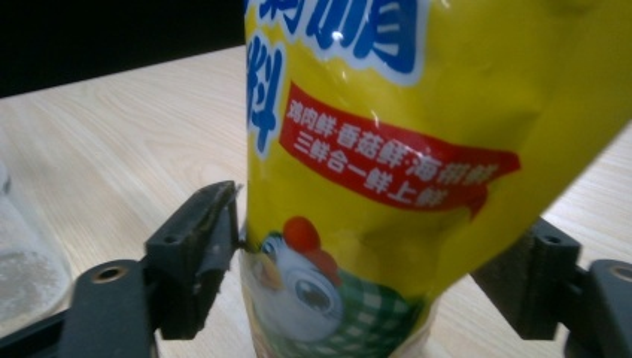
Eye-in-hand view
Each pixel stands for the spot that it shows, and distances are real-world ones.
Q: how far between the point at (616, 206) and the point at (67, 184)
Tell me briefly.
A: Looks like 40.3 cm.
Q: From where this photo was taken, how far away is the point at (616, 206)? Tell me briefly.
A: About 21.0 cm from the camera.
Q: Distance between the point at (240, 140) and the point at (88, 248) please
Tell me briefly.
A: Looks like 15.1 cm.
